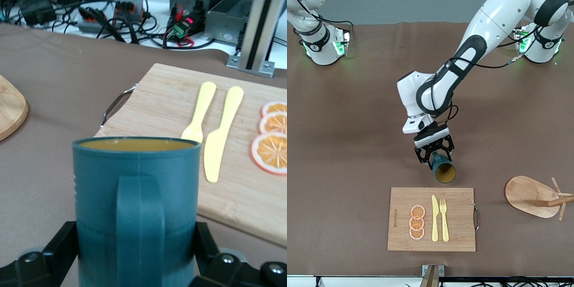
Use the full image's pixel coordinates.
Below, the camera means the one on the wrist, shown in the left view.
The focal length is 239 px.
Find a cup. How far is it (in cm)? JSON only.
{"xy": [137, 196], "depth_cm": 9.9}
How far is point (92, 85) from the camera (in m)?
0.418
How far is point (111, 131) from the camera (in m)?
0.316
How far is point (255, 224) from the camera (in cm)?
22.6
